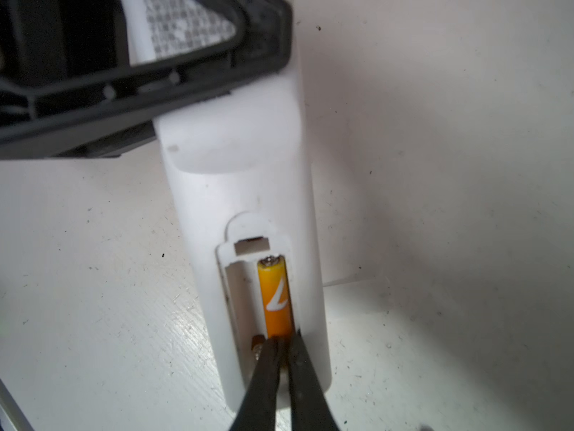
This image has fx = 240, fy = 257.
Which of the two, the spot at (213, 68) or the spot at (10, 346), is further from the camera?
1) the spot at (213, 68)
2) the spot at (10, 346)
2
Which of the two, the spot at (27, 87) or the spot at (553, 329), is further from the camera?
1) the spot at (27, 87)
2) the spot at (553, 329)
2
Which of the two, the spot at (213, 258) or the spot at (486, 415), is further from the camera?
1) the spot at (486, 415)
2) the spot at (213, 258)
1
